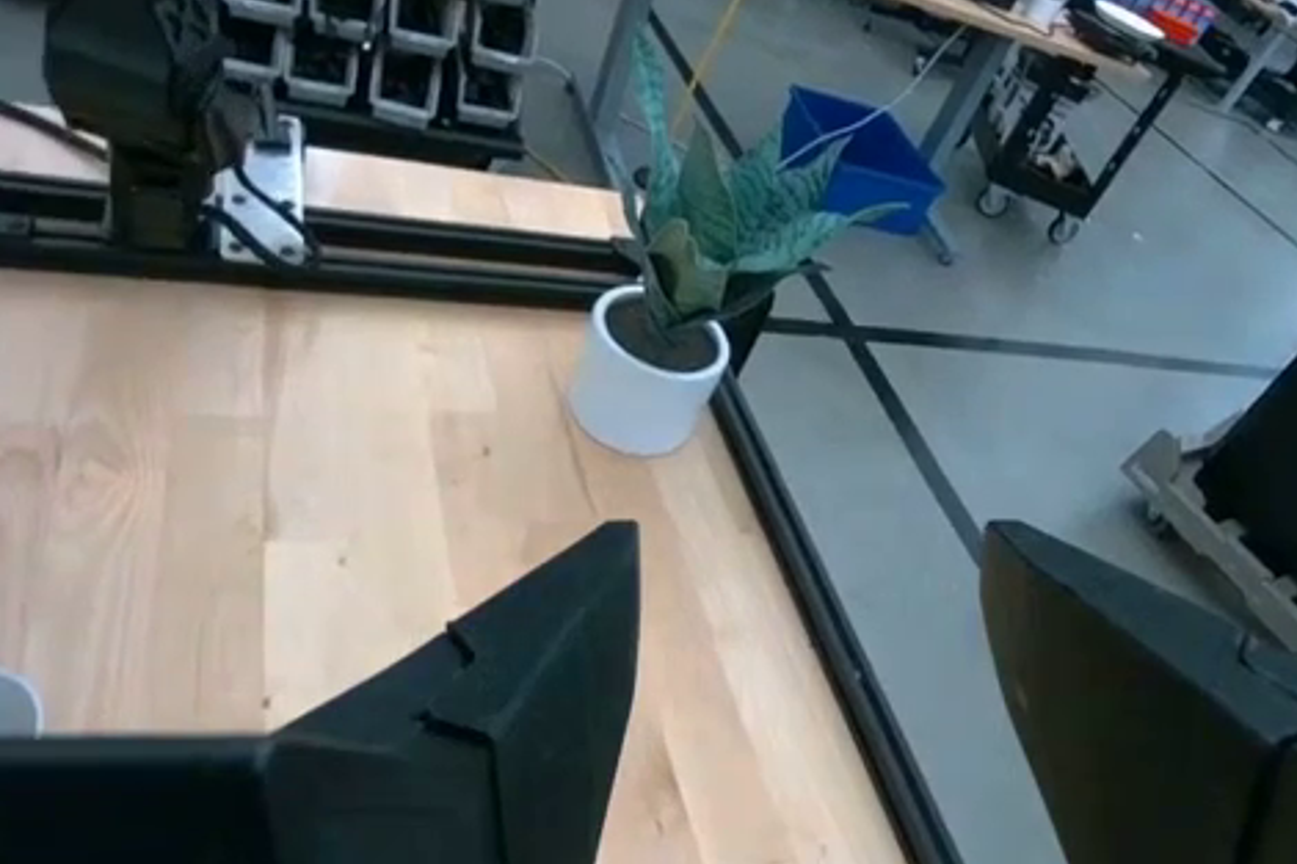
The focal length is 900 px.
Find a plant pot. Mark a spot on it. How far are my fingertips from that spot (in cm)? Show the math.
Where the fingertips would meet: pixel (808, 554), depth ≈ 10.9 cm
Plant pot: pixel (636, 401), depth ≈ 57.6 cm
Ahead = object depth − fingertip depth = 57.6 − 10.9 = 46.7 cm
Right of the fingertips ≈ -6.6 cm
Down from the fingertips ≈ -1.9 cm
Straight-line distance = √(ahead² + right² + down²) = √(46.7² + (-6.6)² + (-1.9)²) = 47.2 cm
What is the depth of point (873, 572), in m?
1.811
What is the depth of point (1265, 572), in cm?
201.0
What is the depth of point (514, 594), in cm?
8.3
